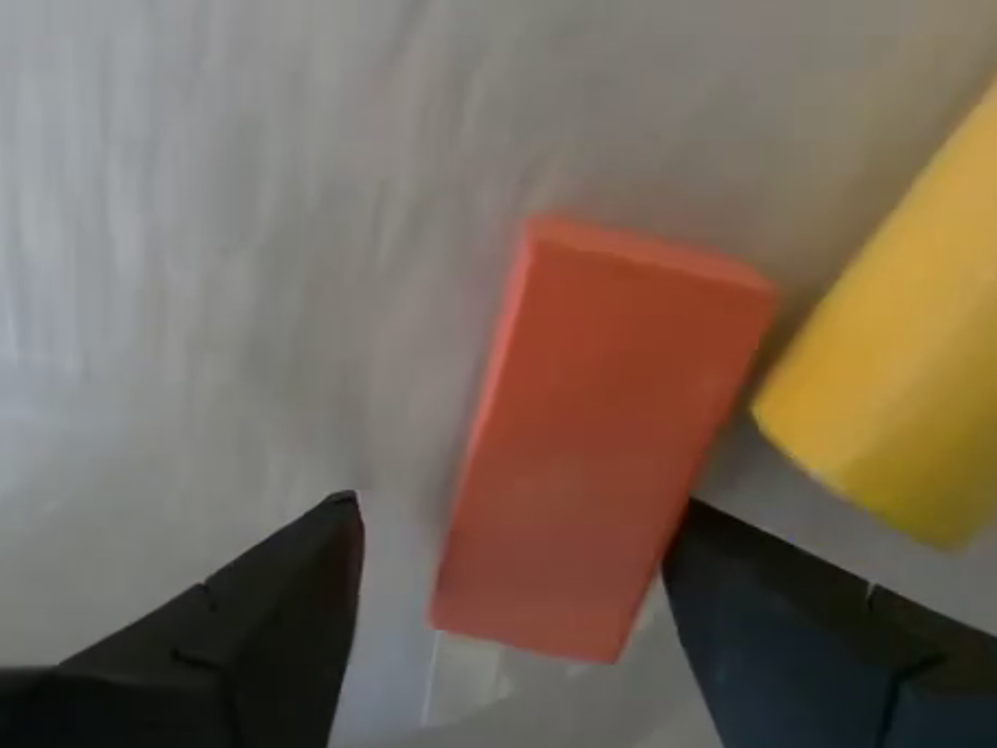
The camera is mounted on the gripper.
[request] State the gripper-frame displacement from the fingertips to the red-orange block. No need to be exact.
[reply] 0.01 m right / 0.02 m up / 0.02 m back
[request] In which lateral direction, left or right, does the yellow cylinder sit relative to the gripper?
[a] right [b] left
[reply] [a]
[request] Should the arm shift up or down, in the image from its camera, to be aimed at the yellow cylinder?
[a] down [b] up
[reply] [b]
